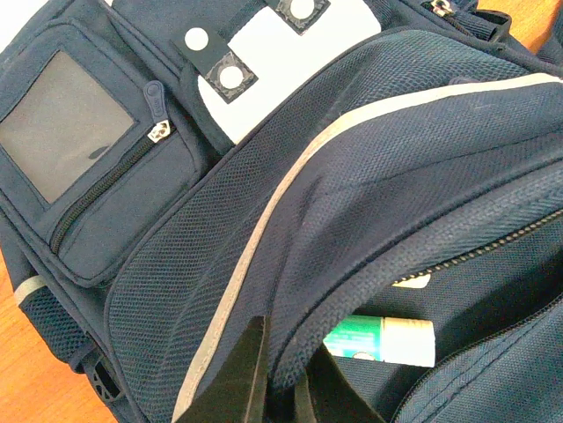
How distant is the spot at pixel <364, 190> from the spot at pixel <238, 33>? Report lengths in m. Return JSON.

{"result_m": 0.174}

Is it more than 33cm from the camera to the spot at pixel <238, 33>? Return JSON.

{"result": false}

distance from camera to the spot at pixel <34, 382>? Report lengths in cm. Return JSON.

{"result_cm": 29.0}

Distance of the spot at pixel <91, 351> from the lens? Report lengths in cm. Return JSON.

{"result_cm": 26.6}

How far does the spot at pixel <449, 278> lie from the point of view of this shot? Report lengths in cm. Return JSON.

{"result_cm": 17.8}

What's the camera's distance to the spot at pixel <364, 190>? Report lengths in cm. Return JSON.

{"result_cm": 11.5}

